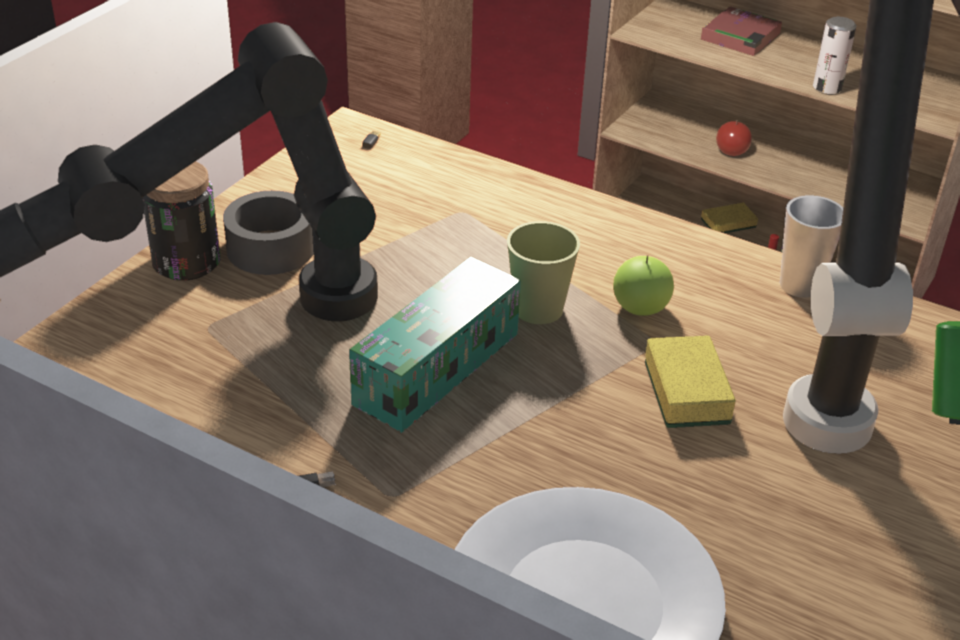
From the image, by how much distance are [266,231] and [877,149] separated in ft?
2.398

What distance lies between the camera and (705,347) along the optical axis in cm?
134.2

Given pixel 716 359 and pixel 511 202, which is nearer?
pixel 716 359

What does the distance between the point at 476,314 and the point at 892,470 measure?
434mm

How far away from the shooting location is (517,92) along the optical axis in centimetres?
328.1

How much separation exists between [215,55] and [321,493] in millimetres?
1200

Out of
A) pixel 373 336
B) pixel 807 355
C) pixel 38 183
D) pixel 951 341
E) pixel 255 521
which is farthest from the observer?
pixel 38 183

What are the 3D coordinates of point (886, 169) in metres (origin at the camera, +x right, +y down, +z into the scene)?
(0.355, -0.131, 1.129)

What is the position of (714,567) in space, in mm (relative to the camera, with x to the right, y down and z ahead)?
(204, 216, 1127)

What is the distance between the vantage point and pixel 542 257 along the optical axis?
143.2 cm

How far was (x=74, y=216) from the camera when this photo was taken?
1.193 meters

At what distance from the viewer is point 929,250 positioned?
248.6cm

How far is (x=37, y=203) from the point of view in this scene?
1.202 meters

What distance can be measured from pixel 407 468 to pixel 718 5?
1.713 meters

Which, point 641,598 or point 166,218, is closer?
point 641,598

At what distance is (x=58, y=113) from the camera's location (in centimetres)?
159.2

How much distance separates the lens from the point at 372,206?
134.0cm
